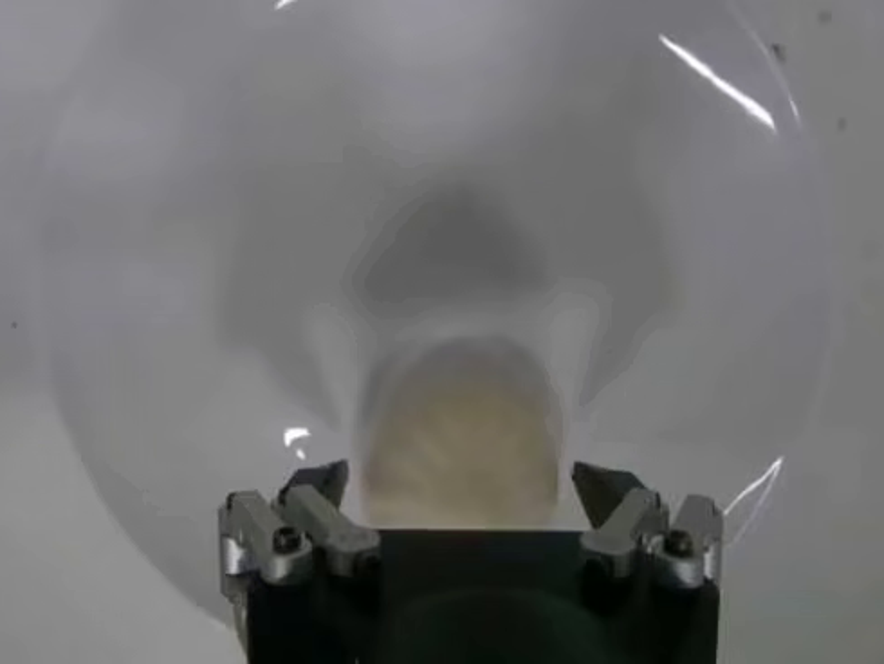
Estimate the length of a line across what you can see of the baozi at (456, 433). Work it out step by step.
True size ≈ 8.6 cm
Edge pixels: (363, 433), (561, 433)
Apparent size = 561 − 363 = 198 px
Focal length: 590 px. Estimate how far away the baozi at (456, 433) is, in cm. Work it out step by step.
Distance from the camera = focal length × true size / apparent size = 590 × 8.6 / 198 = 25.6 cm
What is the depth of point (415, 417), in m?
0.253
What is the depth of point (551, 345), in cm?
25.7
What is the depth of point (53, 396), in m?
0.246
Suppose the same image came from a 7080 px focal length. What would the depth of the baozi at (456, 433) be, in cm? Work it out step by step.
Distance from the camera = focal length × true size / apparent size = 7080 × 8.6 / 198 = 307.5 cm
